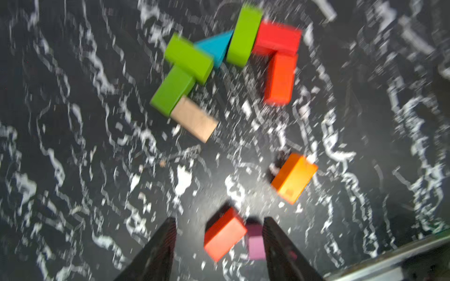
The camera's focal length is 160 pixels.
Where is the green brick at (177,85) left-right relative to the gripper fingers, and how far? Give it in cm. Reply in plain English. The left/right gap between the gripper fingers and the green brick at (177,85) measures 5.7 centimetres to the left.
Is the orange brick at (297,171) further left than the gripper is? No
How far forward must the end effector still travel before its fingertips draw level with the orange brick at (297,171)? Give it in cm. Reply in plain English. Ignoring sideways offset, the orange brick at (297,171) is ahead of the fingertips along the approach axis by 11.2 centimetres.
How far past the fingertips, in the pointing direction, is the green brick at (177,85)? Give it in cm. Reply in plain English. The forward offset of the green brick at (177,85) from the gripper's fingertips along the gripper's pointing direction is 15.2 centimetres.
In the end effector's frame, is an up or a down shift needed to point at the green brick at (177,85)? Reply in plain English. In the end effector's frame, pointing straight at the green brick at (177,85) requires the gripper to move up.
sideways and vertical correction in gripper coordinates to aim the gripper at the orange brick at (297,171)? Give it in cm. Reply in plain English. In the tool frame, pointing the fingers straight at the orange brick at (297,171) calls for a shift of 10.6 centimetres to the right and 4.8 centimetres down.
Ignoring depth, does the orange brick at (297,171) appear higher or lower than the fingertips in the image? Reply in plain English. In the image, the orange brick at (297,171) appears higher than the fingertips.
